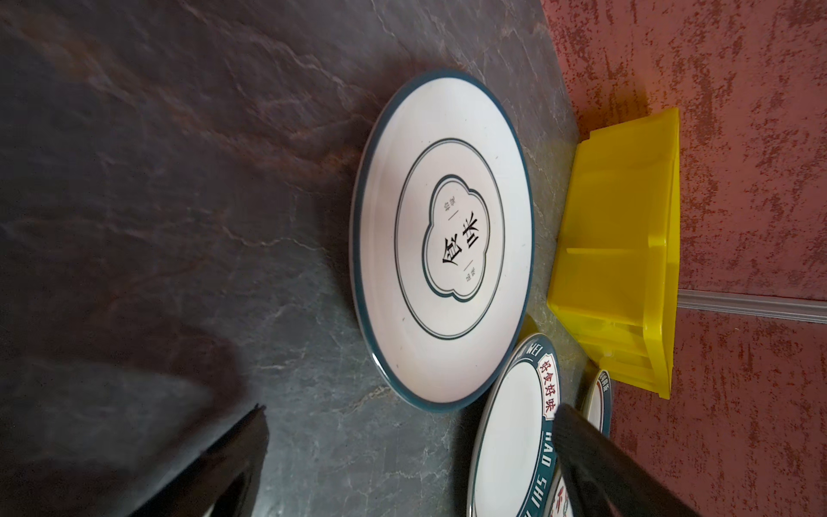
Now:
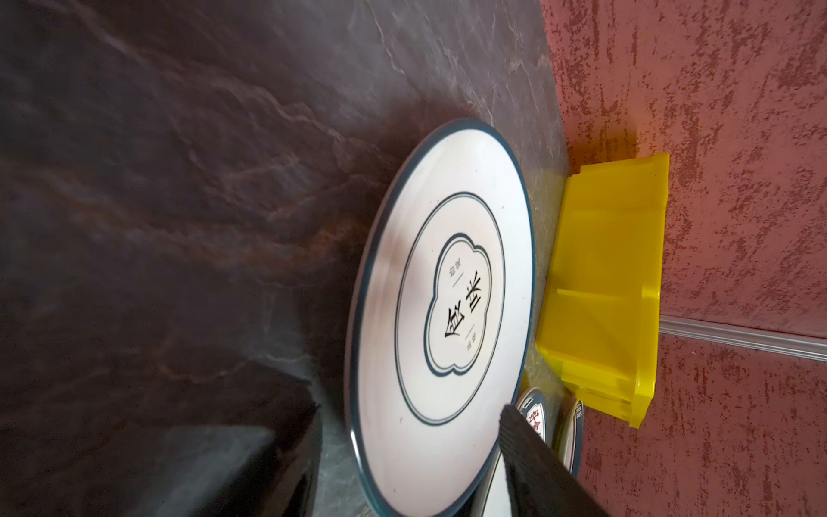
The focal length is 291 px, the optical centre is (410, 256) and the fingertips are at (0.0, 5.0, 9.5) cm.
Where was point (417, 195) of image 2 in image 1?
[405, 132]
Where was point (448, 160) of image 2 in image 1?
[434, 105]
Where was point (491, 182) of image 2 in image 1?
[482, 132]
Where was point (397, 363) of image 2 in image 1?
[398, 272]
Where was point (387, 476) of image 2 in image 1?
[392, 355]
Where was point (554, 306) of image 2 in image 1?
[564, 265]
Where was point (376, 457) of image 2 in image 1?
[382, 337]
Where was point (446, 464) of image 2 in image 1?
[448, 371]
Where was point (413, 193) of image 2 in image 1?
[400, 129]
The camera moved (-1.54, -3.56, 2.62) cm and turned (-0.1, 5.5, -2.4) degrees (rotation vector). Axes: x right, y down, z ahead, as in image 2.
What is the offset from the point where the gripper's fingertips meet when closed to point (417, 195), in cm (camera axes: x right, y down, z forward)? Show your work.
In image 1: (405, 132)
Lens distortion: small, but non-square pixels can throw off triangulation
Estimated depth ≈ 11.7 cm
Right of the camera ≈ 0.3 cm
Down from the camera ≈ -2.3 cm
From the fingertips = (right, down, depth) - fingertips = (0.3, -2.3, 11.7) - (0.0, 5.0, 9.5) = (0.3, -7.3, 2.2) cm
Between the fingers? no
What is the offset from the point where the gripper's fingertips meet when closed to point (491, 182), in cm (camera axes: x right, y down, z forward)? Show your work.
In image 1: (482, 132)
Lens distortion: small, but non-square pixels can throw off triangulation
Estimated depth ≈ 17.3 cm
Right of the camera ≈ 4.8 cm
Down from the camera ≈ -4.1 cm
From the fingertips = (right, down, depth) - fingertips = (4.8, -4.1, 17.3) - (0.0, 5.0, 9.5) = (4.8, -9.1, 7.8) cm
Between the fingers? no
